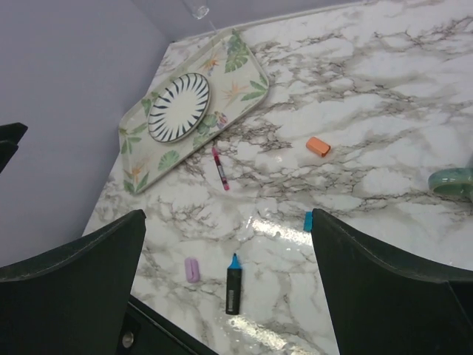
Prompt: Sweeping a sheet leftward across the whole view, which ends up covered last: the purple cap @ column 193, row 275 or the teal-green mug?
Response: The purple cap.

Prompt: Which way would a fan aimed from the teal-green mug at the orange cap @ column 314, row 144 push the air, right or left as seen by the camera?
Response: Left.

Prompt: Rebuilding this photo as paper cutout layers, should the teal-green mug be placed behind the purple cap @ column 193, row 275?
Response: No.

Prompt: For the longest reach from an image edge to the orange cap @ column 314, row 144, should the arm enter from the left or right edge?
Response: Left.

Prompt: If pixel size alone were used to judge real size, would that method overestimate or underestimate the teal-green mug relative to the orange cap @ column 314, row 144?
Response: Overestimate.

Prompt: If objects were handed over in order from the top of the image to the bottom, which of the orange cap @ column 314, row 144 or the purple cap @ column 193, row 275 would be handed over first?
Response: The orange cap.

